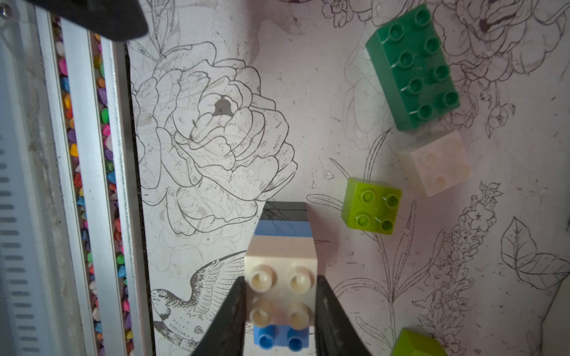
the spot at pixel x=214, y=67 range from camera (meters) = 0.150
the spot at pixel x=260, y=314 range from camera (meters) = 0.086
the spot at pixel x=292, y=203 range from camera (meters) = 0.159
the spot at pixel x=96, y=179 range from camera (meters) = 0.166
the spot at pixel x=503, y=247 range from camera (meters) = 0.157
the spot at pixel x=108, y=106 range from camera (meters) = 0.157
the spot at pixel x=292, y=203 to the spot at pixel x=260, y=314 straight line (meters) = 0.082
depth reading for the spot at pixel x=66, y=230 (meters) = 0.173
